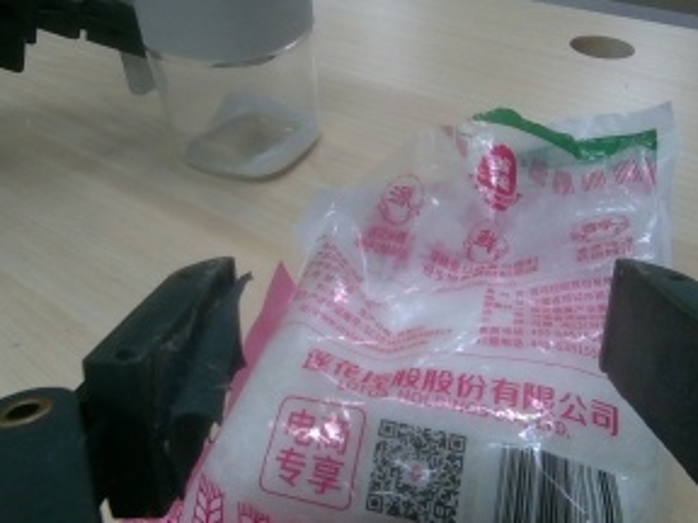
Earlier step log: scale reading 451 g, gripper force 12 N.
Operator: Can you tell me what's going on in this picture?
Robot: A clear plastic bag with pink Chinese printing and white contents lies between two dark gripper fingers on a pale wooden table, with a clear container behind it.
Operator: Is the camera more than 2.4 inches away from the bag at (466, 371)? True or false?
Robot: true
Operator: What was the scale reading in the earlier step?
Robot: 451 g
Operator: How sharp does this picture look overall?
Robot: It is somewhat soft and grainy, with the background blurrier than the foreground.
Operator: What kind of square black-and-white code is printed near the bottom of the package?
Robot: A QR code
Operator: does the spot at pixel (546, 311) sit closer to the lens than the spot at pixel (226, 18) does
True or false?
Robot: true
